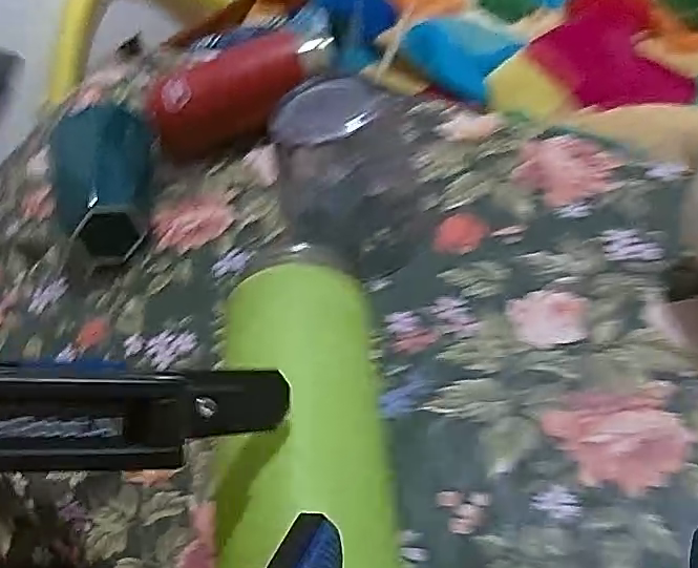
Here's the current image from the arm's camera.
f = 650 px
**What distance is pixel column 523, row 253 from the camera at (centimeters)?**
Its depth is about 31.4 cm.

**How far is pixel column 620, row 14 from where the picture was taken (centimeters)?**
The camera is 61.5 cm from pixel column 620, row 14.

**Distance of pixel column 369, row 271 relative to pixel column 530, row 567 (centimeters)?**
I'd say 16.5 cm.

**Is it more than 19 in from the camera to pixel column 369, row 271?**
No.

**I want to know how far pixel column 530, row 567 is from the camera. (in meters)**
Approximately 0.212 m.

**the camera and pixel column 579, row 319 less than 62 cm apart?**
Yes.

